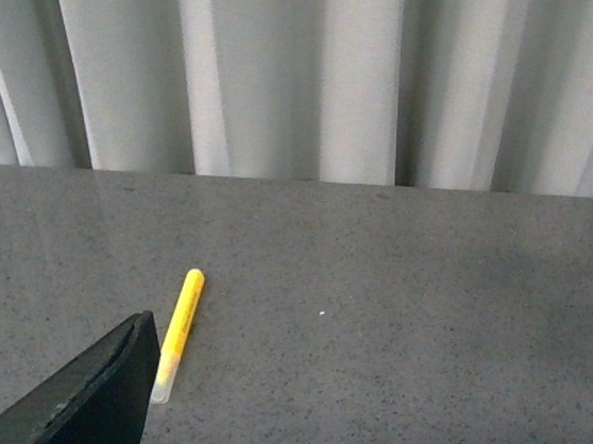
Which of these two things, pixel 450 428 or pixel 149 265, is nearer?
pixel 450 428

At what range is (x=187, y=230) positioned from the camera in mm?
591

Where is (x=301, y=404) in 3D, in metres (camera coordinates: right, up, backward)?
(0.004, -0.125, -0.399)

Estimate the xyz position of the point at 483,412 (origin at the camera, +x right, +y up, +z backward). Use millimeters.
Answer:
(130, -132, -392)

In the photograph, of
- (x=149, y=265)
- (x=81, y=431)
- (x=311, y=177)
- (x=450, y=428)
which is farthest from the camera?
(x=311, y=177)

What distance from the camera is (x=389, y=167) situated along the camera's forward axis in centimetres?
65.5

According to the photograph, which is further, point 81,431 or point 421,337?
point 421,337

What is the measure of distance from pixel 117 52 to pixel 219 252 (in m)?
0.25

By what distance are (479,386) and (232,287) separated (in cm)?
22.3

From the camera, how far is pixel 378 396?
0.41 metres

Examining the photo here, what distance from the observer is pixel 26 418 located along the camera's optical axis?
74 millimetres

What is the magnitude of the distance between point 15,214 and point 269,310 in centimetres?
31.3

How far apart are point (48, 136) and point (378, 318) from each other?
1.517 feet

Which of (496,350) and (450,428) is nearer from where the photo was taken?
(450,428)

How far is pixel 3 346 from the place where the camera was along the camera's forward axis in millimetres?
450

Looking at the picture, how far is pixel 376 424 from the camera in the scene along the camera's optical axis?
385 mm

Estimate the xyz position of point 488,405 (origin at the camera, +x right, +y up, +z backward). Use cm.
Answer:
(13.4, -12.9, -39.7)

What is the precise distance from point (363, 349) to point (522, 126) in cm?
36.3

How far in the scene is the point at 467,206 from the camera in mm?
643

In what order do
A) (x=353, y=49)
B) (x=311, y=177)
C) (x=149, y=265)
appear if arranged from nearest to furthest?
1. (x=149, y=265)
2. (x=353, y=49)
3. (x=311, y=177)

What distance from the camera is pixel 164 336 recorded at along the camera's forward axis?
0.46 meters

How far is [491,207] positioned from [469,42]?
18.5cm

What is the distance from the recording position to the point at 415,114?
65.7 cm
